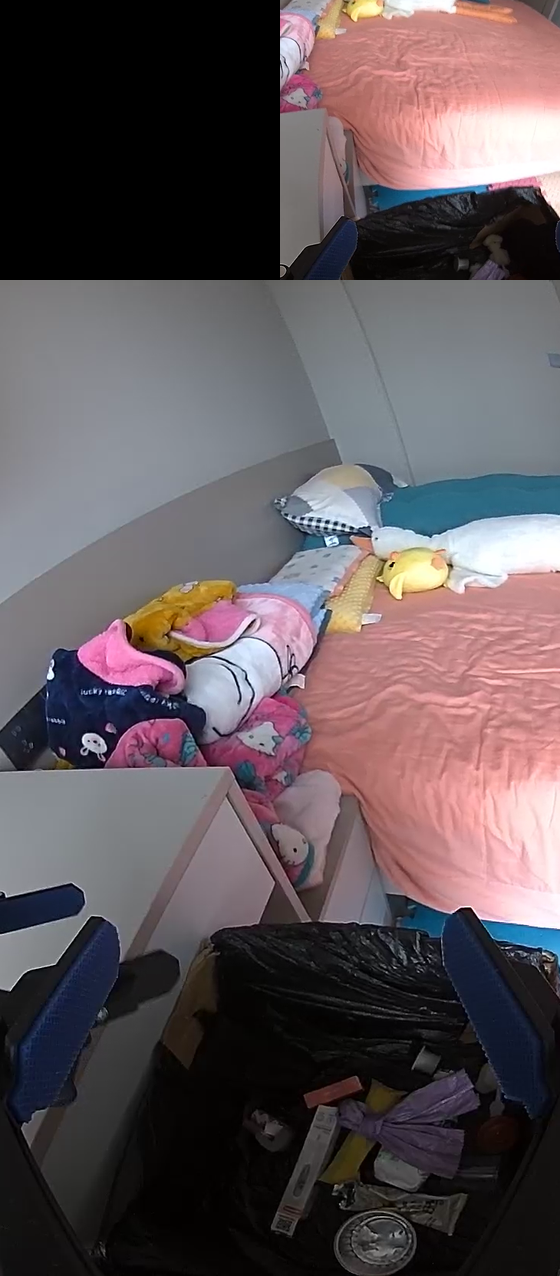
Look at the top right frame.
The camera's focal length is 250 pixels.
<question>nearer the camera? the trash bin located at (417, 222) or the pink bed located at (457, 82)</question>
<answer>The trash bin</answer>
<question>nearer the camera? the surface at (499, 23) or the surface at (407, 118)</question>
<answer>The surface at (407, 118)</answer>
<question>nearer the camera? the surface at (327, 63) or the surface at (559, 1)</question>
<answer>The surface at (327, 63)</answer>
<question>nearer the camera? the surface at (554, 197) or the surface at (553, 136)</question>
<answer>The surface at (553, 136)</answer>
